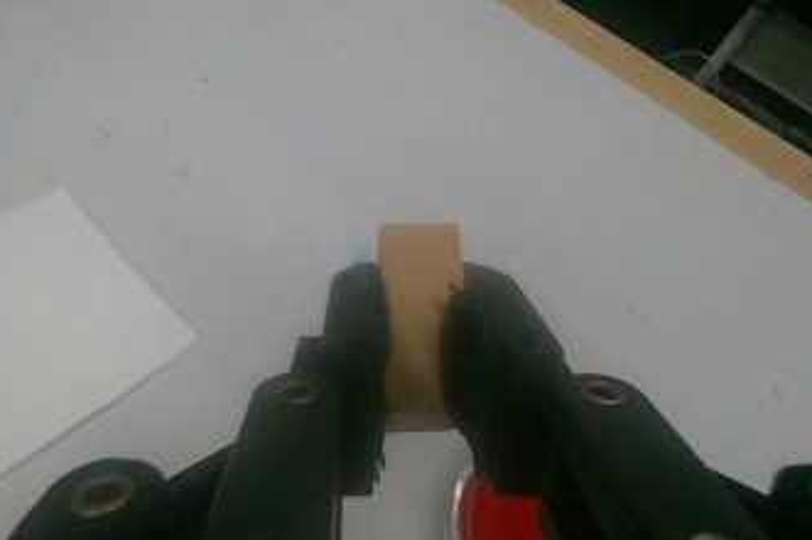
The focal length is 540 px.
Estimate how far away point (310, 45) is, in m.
0.332
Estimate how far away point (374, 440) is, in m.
0.078
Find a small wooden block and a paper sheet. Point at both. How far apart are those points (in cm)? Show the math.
Small wooden block: at (430, 266), depth: about 10.0 cm
Paper sheet: at (15, 327), depth: about 19.8 cm
Offset in the image plane: about 14.5 cm
Depth offset = 19.8 - 10.0 = 9.8 cm
Straight-line distance = sqrt(offset in the image plane^2 + depth offset^2) = sqrt(14.5^2 + 9.8^2) = 17.5 cm
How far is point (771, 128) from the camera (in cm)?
143.7
